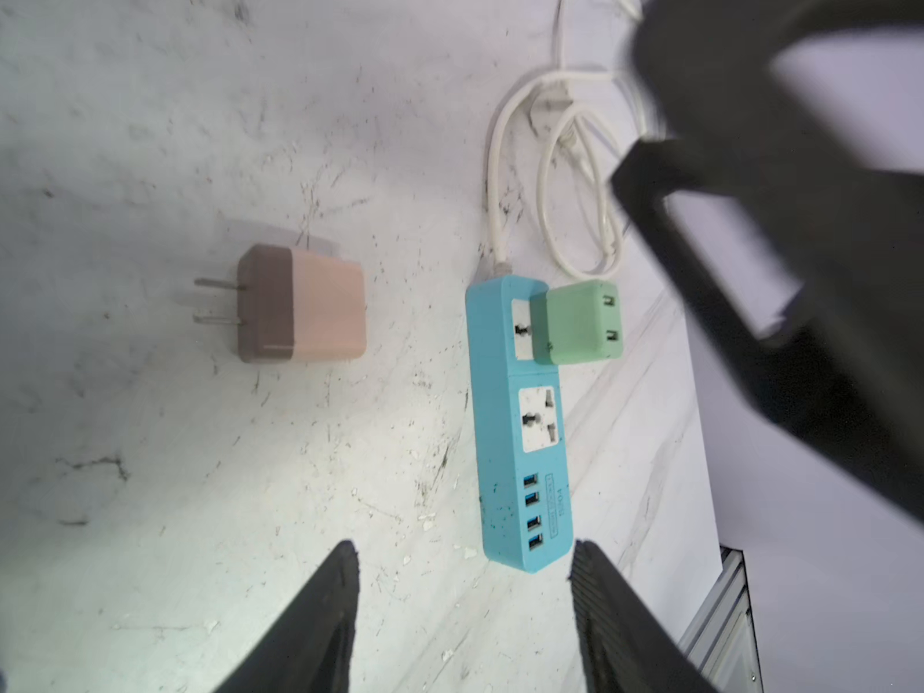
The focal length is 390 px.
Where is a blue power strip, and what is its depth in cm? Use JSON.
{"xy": [518, 401], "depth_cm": 22.5}
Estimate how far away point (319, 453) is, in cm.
17.6
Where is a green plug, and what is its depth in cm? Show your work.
Location: (576, 312)
Opposite edges: (533, 326), (620, 319)
Apparent size = √((620 - 533)² + (326 - 319)²) = 87 px
Physical size ≈ 4.9 cm
Distance = focal length × physical size / apparent size = 390 × 4.9 / 87 = 22.0 cm
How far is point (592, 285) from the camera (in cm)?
21.0
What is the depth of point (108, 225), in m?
0.137
